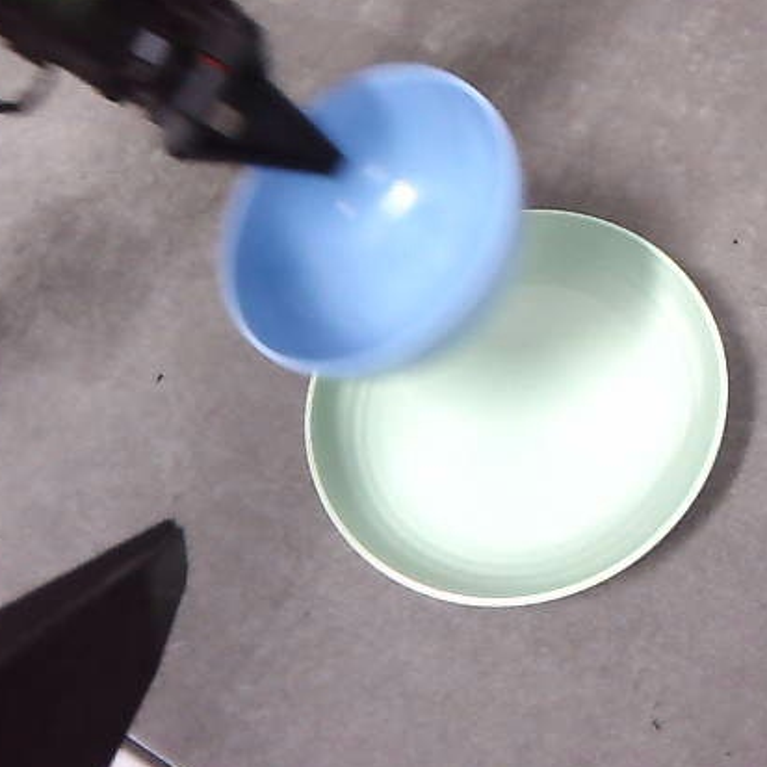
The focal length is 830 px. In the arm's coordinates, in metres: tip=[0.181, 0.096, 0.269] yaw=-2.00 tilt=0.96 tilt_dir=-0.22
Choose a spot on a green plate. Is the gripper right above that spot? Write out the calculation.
Green plate: pixel (511, 468)
Where the gripper would land: (665, 748)
Gap right in the image ≈ -0.058 m
Gap up in the image ≈ 0.117 m
Image right, in the arm's axes = (cos(yaw), sin(yaw)) = (cos(-2.00), sin(-2.00)) = (-0.416, -0.909)
Image up, in the arm's axes = (-sin(yaw), cos(yaw)) = (0.909, -0.416)
Move = gap right × image right + gap up × image up = -0.058 × (-0.416, -0.909) + 0.117 × (0.909, -0.416) = (0.130, 0.004) m
New position = tip + move = (0.181, 0.096) + (0.130, 0.004) = (0.311, 0.100) m
Distance to move = √(0.130² + 0.004²) = 0.130 m
Lined up (within 0.02 m)? 0.130 ≥ 0.02, so no
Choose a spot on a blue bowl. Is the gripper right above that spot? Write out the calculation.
Blue bowl: pixel (355, 268)
Where the gripper would land: (665, 748)
Gap right in the image ≈ -0.117 m
Gap up in the image ≈ 0.197 m
Image right, in the arm's axes = (cos(yaw), sin(yaw)) = (cos(-2.00), sin(-2.00)) = (-0.416, -0.909)
Image up, in the arm's axes = (-sin(yaw), cos(yaw)) = (0.909, -0.416)
Move = gap right × image right + gap up × image up = -0.117 × (-0.416, -0.909) + 0.197 × (0.909, -0.416) = (0.228, 0.024) m
New position = tip + move = (0.181, 0.096) + (0.228, 0.024) = (0.409, 0.120) m
Distance to move = √(0.228² + 0.024²) = 0.229 m
Lined up (within 0.02 m)? 0.229 ≥ 0.02, so no
